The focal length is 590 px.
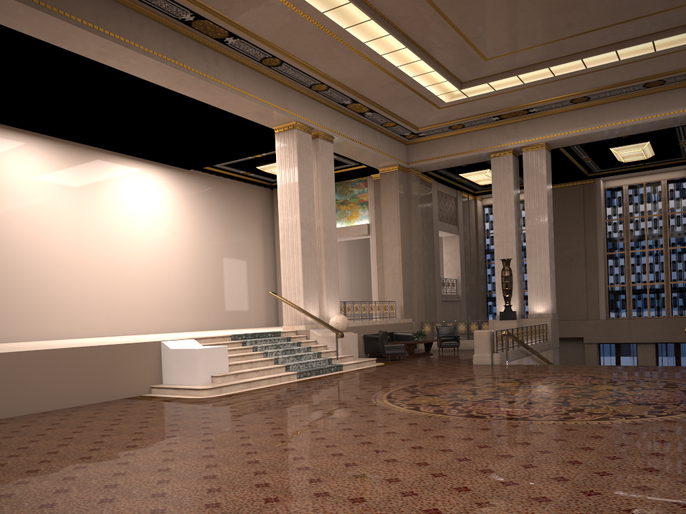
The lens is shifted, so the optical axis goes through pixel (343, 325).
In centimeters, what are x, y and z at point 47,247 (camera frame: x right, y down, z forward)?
(-773, -201, 1542)

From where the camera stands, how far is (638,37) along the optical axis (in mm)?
13643

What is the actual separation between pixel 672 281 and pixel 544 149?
8887 mm

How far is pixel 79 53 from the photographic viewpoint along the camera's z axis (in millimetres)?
10896

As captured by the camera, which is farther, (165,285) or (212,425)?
(165,285)

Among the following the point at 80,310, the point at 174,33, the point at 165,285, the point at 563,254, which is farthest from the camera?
the point at 563,254

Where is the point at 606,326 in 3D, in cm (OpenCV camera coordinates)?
(1041, 6, 2330)

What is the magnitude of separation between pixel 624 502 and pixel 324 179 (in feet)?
44.9

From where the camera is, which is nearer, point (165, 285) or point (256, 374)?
point (256, 374)

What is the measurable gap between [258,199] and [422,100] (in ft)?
26.8

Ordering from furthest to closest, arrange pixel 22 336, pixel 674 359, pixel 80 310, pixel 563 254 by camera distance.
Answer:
pixel 563 254 → pixel 674 359 → pixel 80 310 → pixel 22 336

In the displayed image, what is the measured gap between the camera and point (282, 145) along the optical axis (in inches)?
611

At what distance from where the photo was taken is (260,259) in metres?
22.6

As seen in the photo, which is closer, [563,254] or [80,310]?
[80,310]

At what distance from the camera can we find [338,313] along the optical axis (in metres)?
16.7

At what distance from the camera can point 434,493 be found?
4.24 m

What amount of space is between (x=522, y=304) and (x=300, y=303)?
7.99 metres

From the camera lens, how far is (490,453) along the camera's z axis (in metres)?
5.35

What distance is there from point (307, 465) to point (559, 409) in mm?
3869

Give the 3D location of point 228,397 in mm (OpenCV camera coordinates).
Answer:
(-1935, 1230, 9999)

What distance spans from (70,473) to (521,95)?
51.6ft

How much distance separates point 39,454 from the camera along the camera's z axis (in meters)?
6.11

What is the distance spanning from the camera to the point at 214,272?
20.5m
